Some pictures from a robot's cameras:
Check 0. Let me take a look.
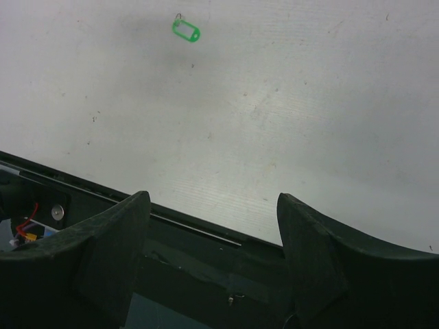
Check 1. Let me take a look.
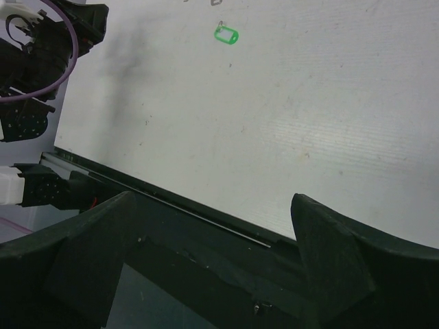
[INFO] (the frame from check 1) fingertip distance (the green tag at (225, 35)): 0.363 metres
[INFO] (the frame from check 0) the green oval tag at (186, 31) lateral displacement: 0.045 metres to the left
